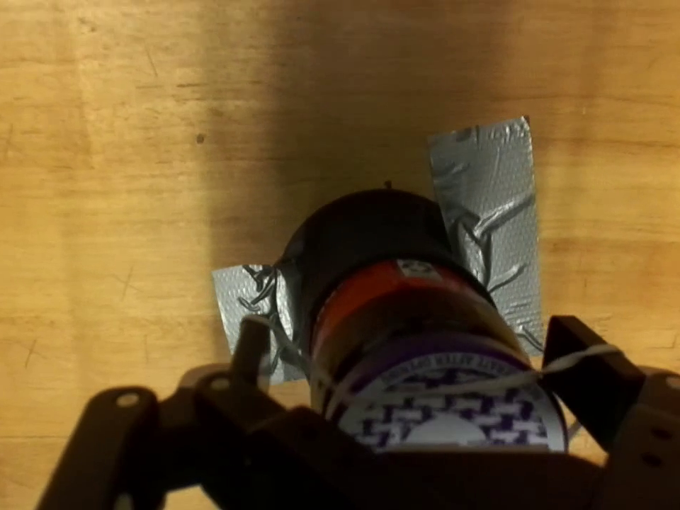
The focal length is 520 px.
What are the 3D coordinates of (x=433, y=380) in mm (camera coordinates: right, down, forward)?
(25, 34, 140)

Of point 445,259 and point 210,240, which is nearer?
point 445,259

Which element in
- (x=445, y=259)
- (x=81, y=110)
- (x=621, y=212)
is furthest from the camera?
(x=621, y=212)

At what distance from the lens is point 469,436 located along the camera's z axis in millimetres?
138

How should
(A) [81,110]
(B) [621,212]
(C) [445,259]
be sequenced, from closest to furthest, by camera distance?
(C) [445,259]
(A) [81,110]
(B) [621,212]

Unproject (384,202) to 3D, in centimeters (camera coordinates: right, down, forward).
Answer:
(2.1, -2.5, 24.7)

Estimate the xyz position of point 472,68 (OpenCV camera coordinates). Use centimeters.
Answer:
(6.1, -8.6, 24.3)

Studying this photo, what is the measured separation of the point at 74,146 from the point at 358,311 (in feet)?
0.542

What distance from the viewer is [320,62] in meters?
0.238

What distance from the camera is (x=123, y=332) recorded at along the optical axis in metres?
0.270

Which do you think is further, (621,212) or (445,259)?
(621,212)

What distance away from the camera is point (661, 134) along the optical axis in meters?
0.257

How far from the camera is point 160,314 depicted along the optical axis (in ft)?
0.881

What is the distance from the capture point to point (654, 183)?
0.865 ft

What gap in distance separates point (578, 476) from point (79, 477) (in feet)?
0.275

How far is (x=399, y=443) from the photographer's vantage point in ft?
0.452

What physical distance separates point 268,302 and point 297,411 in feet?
0.572

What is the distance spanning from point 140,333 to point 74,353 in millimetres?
38

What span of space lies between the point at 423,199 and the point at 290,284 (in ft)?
0.259

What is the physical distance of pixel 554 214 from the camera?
26.5 centimetres

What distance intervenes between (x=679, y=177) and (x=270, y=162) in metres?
0.200

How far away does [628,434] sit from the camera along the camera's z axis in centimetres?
9.3
